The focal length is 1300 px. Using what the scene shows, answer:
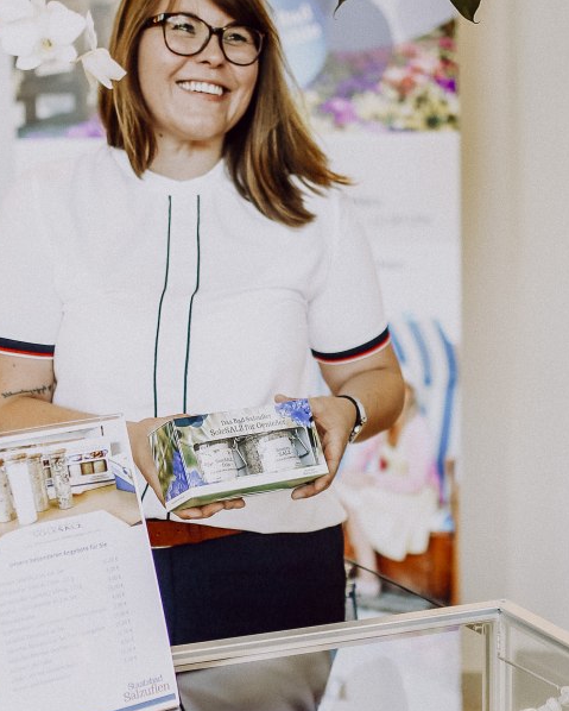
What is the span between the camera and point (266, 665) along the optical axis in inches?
53.5

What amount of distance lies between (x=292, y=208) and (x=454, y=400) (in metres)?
1.47

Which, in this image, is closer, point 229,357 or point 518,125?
point 229,357

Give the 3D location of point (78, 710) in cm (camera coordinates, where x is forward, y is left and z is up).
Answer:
(117, 18, -31)

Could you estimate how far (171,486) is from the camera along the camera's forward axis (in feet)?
4.20

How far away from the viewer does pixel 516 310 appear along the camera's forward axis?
3.62m

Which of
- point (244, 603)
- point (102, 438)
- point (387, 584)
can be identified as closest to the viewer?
point (102, 438)

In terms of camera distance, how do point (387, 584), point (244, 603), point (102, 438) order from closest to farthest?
point (102, 438) < point (244, 603) < point (387, 584)

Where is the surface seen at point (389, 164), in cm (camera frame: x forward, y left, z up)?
(321, -26, 48)

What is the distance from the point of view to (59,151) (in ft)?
10.7

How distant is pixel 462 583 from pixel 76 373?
84.9 inches

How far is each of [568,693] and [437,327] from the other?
2.03 metres

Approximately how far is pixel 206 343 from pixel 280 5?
5.30 ft

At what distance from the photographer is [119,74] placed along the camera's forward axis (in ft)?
3.99

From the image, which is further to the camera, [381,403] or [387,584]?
[387,584]

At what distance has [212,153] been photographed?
6.36 ft

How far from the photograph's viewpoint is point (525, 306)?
3.62 meters

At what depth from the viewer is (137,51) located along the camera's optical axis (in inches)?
74.1

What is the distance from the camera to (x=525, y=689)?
1317 mm

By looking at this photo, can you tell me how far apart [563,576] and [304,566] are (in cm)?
206

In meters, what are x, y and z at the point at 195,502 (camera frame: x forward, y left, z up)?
(1.28, 0.09, -0.14)

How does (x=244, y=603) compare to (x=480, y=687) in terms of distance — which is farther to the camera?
(x=244, y=603)

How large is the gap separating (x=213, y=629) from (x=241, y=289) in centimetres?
47
